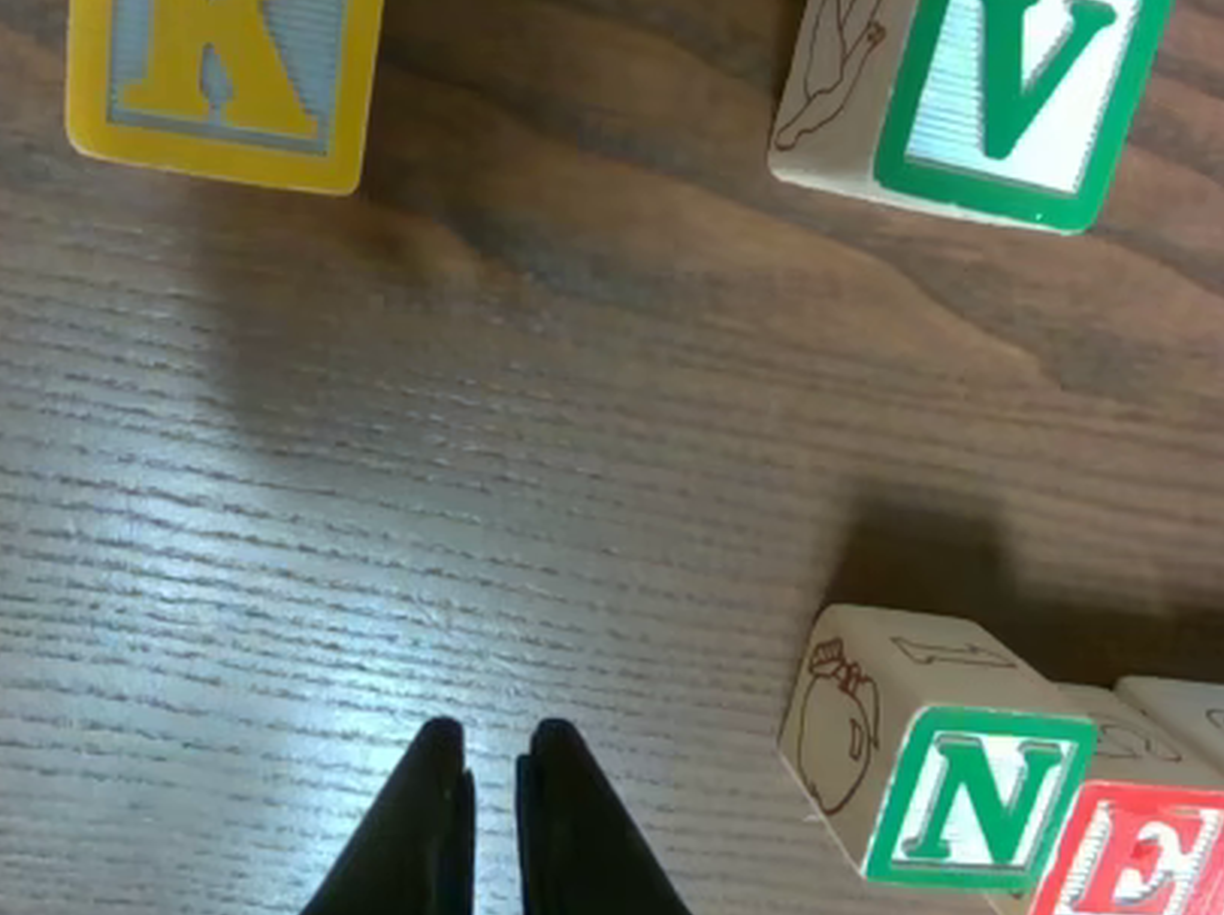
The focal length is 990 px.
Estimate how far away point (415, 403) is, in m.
0.14
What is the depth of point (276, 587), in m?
0.15
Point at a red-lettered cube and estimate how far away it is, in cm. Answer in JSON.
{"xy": [1162, 807], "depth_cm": 14.3}
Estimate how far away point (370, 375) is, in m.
0.14
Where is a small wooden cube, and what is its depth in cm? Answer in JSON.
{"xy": [935, 741], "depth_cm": 13.4}
